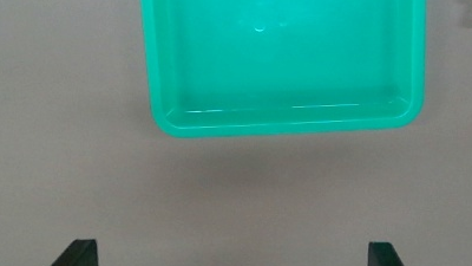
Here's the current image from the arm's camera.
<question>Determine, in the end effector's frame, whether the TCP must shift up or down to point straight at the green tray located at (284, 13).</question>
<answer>Move up.</answer>
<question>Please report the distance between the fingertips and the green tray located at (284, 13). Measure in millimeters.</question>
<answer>My estimate: 436mm.</answer>
